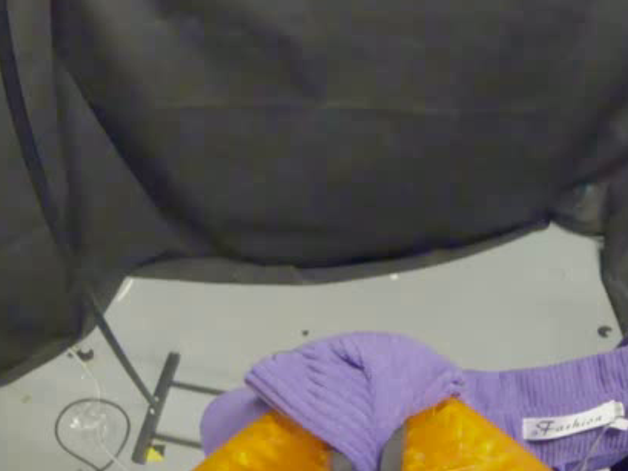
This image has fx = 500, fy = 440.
Point (541, 345) closer than point (290, 218)?
[A] Yes [B] No
[A] Yes
Guess how far point (562, 103) is from the lens.
[A] 1.80 m [B] 1.10 m
[B] 1.10 m
Need to know the nearer one: point (330, 120) or point (247, 218).
[A] point (247, 218) [B] point (330, 120)
[B] point (330, 120)
Estimate depth: point (5, 362).
[A] 1.71 m [B] 1.04 m
[B] 1.04 m
In this photo, does point (346, 95) lie less than 2 m from the point the shot was taken from?
[A] Yes [B] No
[A] Yes
What distance is there between point (562, 103) and point (247, 218)?
[A] 0.92 m [B] 1.30 m
[A] 0.92 m
If you measured straight from point (5, 362) to point (541, 345) with a ruler, what would you get?
[A] 6.02 m [B] 2.85 m [C] 1.35 m
[C] 1.35 m
Could you work out the distance between point (346, 95) and point (290, 218)?
[A] 0.43 m [B] 0.80 m
[A] 0.43 m
